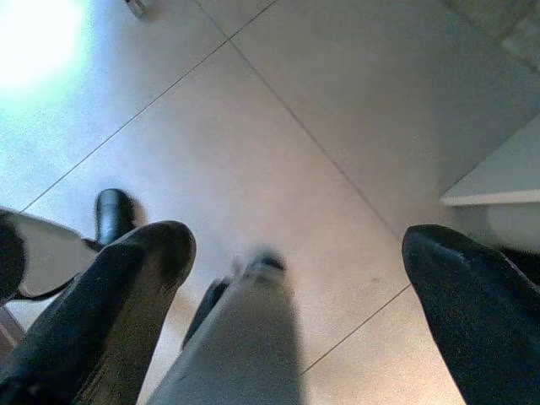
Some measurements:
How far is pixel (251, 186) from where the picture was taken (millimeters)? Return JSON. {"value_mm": 646}
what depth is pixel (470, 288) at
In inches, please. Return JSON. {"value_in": 2.8}
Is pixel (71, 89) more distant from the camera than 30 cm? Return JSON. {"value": true}
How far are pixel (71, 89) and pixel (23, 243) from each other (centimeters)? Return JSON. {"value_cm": 48.1}
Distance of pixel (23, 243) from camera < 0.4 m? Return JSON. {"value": true}
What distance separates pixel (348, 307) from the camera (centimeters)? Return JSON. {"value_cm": 63.9}
